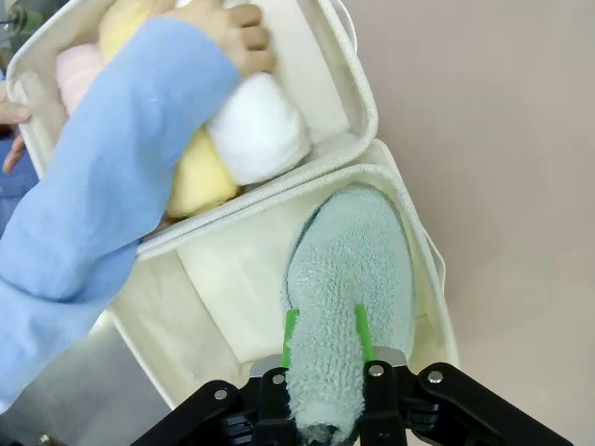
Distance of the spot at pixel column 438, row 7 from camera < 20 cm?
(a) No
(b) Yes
a
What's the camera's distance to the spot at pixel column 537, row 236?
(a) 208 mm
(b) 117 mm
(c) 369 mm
c
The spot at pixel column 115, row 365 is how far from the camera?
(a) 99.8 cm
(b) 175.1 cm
b
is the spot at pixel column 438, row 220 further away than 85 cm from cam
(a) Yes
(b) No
b
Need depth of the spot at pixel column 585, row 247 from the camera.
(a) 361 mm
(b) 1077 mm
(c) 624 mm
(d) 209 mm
a
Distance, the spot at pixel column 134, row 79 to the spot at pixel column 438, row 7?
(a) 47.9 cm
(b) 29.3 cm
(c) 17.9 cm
b
